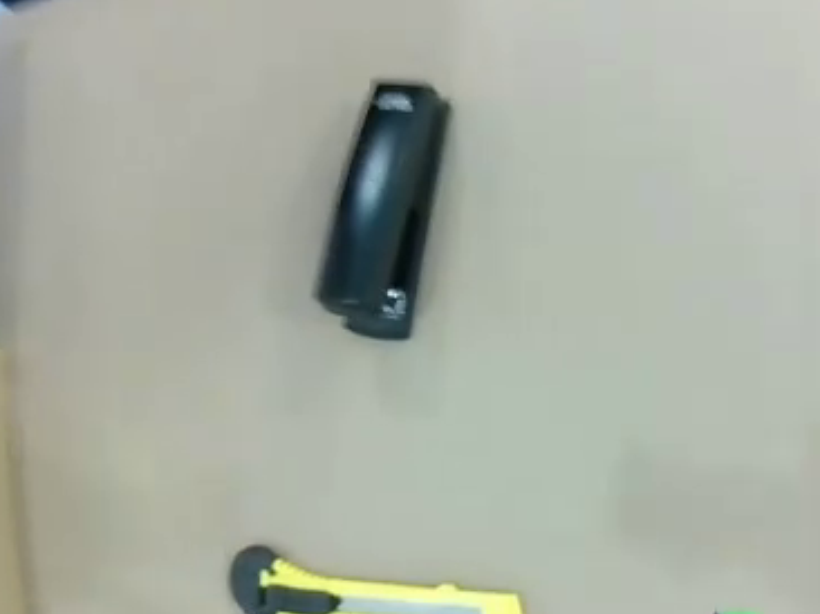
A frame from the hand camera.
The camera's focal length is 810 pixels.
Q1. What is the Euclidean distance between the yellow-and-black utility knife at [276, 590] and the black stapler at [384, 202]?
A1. About 192 mm.

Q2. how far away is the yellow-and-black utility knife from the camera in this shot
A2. About 383 mm.

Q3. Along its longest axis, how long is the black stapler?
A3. About 118 mm.

